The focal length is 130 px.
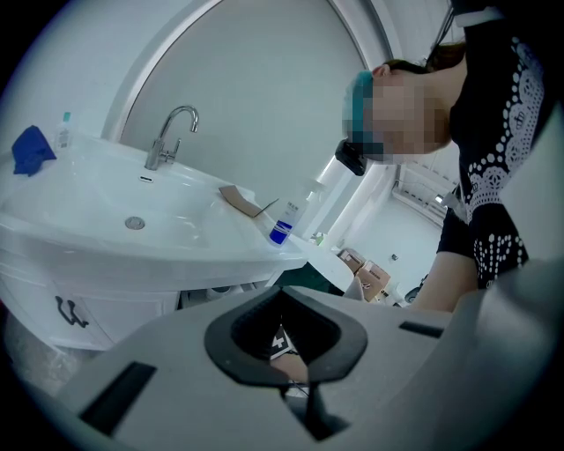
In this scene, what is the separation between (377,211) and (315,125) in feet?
10.738

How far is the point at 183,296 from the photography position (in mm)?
298

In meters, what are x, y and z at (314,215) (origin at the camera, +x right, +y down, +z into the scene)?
(0.365, -0.088, 1.426)

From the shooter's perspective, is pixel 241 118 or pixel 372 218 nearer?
pixel 241 118

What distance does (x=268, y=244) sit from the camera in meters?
0.420

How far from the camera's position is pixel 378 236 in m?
3.280

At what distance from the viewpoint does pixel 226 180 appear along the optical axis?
815 millimetres

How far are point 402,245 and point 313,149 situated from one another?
380.2cm

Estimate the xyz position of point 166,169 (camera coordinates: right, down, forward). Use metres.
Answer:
(-0.451, -0.214, 0.411)

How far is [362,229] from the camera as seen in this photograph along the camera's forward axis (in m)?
3.090

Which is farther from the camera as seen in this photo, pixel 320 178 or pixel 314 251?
pixel 320 178

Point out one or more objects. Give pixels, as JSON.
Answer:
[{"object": "chrome tap", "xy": [153, 157]}, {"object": "blue cloth", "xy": [31, 149]}]

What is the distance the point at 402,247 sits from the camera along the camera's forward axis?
2903 mm

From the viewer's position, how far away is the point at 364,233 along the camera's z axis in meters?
3.483

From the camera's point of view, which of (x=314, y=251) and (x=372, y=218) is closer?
(x=314, y=251)

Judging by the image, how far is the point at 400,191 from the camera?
2.993 metres

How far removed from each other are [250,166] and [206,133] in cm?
35.1

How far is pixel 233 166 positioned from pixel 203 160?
191mm
